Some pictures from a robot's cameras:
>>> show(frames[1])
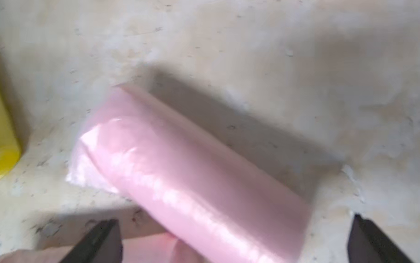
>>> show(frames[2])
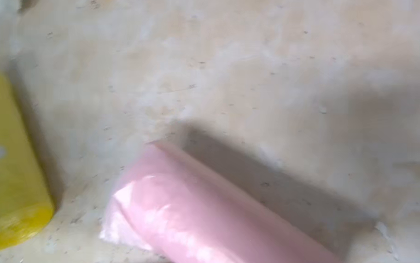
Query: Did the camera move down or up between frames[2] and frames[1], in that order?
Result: Down
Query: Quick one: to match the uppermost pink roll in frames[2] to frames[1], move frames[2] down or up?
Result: Up
